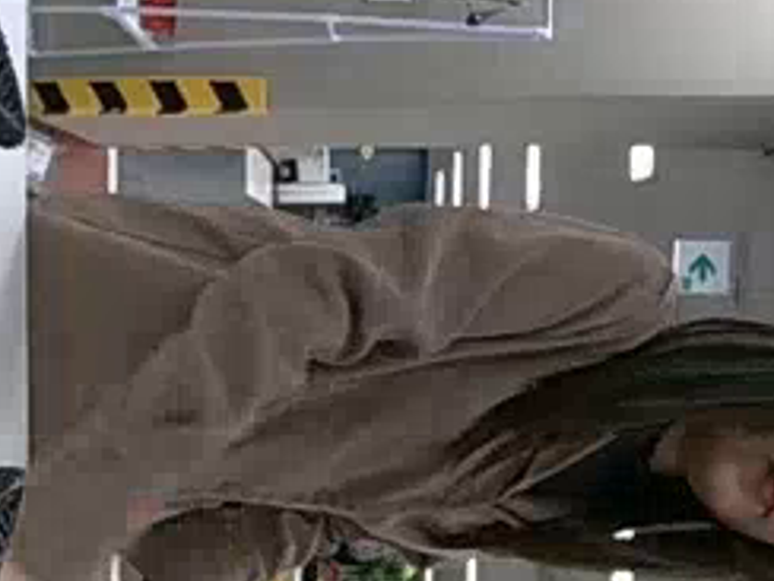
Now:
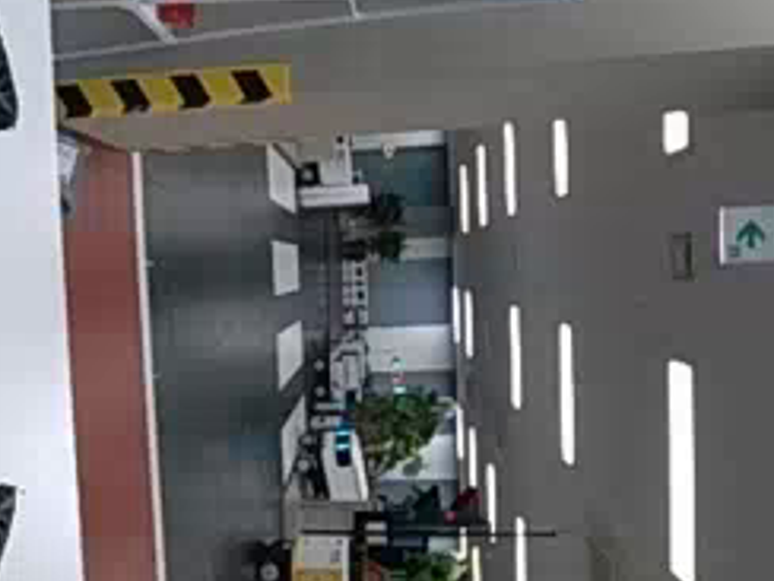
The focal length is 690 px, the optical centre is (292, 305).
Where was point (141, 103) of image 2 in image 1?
[119, 105]
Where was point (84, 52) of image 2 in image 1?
[63, 52]
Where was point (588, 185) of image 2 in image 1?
[559, 203]
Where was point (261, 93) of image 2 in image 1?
[238, 104]
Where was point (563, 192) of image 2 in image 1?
[534, 206]
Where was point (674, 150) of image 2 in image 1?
[639, 178]
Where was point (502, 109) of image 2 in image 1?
[477, 132]
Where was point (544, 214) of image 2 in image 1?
[514, 226]
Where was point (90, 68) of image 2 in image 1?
[69, 68]
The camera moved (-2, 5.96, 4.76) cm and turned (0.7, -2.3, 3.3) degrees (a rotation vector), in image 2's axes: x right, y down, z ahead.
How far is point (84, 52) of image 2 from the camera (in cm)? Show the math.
Same point in image 1: (63, 52)
Lens distortion: small
With the camera's turn undone = (63, 52) rotated by (-0.7, 2.3, -3.3) degrees = (81, 77)
Parallax in y = 77 - 52 = 25 px
Pixels from centre = 77 - 305 = -228 px
Depth = (focal length * move down - pixels from centre * move ahead) / parallax = (690 * 5.96 - (-228) * 4.76) / 25 = (4112.4 - (-1085.28)) / 25 = 5197.68 / 25 = 207.9 cm
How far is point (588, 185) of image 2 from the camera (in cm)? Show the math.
Same point in image 1: (559, 203)
Lens distortion: small
With the camera's turn undone = (559, 203) rotated by (-0.7, 2.3, -3.3) degrees = (585, 194)
Parallax in y = 194 - 185 = 9 px, too small to triangulate
Depth ~ 546.5 cm
